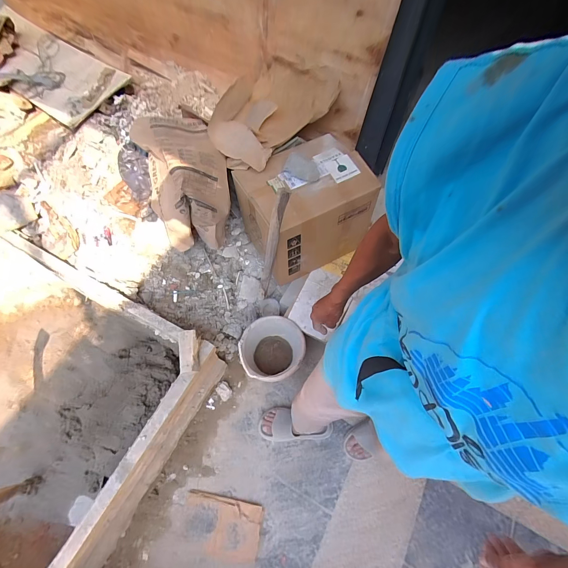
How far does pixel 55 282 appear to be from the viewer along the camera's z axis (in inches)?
54.64

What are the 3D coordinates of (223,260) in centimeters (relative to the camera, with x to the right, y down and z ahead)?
(-28.0, -11.1, 136.0)

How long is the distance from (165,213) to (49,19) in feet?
5.357

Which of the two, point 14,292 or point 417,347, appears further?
point 14,292

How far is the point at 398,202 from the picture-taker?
24.0 centimetres

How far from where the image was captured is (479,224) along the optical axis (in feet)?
0.636

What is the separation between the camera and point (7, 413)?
3.778 feet

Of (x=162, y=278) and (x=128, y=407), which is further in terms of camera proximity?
(x=162, y=278)

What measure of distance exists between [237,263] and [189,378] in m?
0.601

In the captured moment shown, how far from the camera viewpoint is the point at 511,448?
0.234 meters

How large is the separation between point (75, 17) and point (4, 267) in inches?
56.87

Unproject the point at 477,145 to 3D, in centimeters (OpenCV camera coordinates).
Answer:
(12.8, -9.1, 19.5)

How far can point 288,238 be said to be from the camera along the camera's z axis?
3.358 ft

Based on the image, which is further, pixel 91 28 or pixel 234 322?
pixel 91 28

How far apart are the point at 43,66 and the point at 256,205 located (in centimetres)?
118.5

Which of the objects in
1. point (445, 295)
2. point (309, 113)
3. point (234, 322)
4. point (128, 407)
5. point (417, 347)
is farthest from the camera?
point (234, 322)

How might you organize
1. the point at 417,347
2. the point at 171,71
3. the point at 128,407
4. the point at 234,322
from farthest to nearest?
the point at 171,71 → the point at 234,322 → the point at 128,407 → the point at 417,347

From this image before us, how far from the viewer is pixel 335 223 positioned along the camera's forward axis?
1.089 metres

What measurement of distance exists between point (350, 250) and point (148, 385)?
962 millimetres

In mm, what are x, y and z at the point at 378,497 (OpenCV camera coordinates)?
(335, 756, 1043)

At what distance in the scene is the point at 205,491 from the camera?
1.040 meters

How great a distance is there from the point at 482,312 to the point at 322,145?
42.47 inches

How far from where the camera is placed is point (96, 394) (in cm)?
105.5
